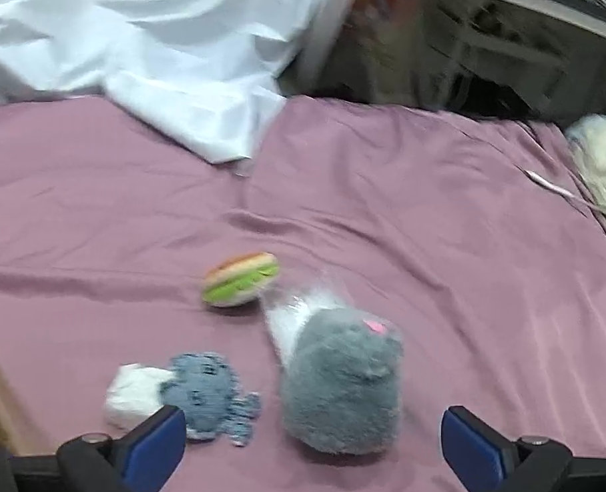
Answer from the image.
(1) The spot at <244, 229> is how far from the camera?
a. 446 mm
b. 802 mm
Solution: a
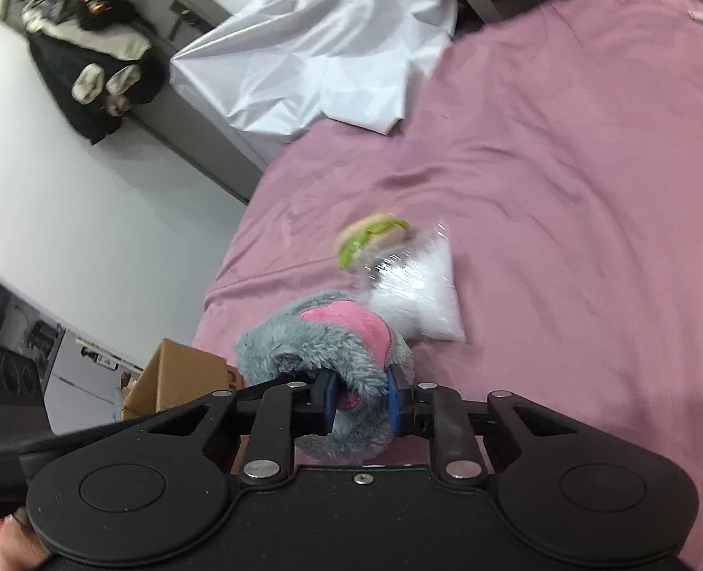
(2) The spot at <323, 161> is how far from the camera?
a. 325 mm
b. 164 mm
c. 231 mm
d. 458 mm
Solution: d
